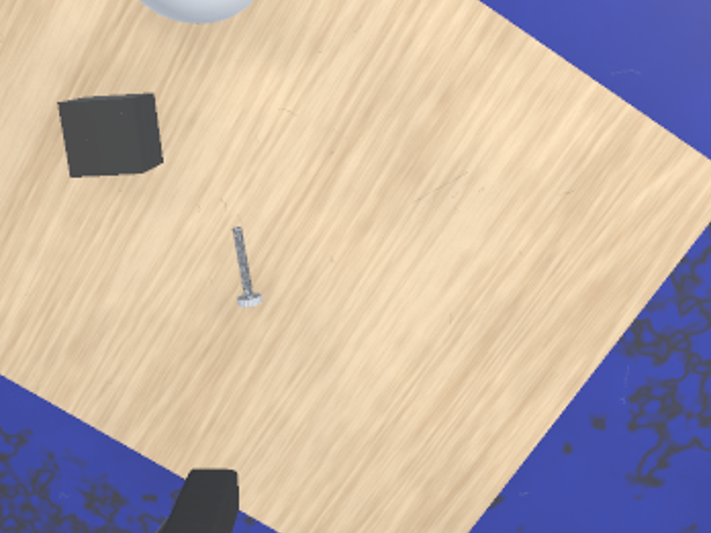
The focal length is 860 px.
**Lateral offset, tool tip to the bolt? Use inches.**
left by 3.4 in

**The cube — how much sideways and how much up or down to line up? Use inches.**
left by 5.4 in; up by 0.8 in

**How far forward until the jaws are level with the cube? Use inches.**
roughly 10.3 in

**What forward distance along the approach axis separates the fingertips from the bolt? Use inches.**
roughly 11.2 in

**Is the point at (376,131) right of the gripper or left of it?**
left

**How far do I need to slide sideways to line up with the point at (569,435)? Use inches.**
right by 3.1 in

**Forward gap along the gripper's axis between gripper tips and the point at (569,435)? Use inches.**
roughly 11.4 in

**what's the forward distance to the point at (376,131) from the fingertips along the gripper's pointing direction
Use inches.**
roughly 11.5 in

